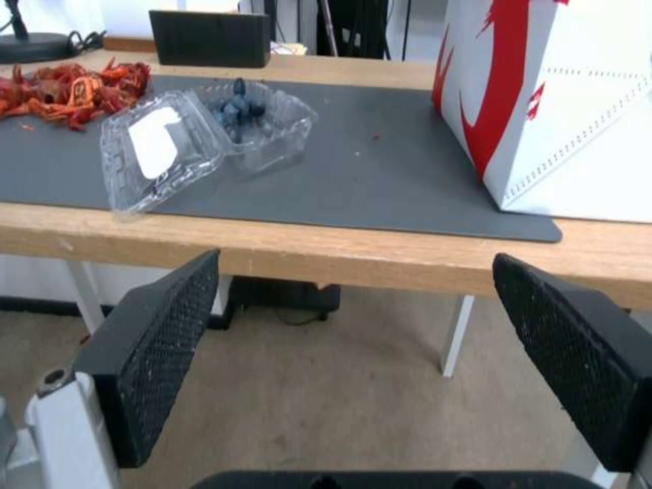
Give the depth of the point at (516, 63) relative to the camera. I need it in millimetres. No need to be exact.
282
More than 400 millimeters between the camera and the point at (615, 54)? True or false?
false
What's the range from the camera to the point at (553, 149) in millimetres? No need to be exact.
281
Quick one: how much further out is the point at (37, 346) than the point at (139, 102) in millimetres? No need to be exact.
708
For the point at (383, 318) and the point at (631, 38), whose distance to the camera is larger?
point at (383, 318)
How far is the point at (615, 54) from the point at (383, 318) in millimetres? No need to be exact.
1123
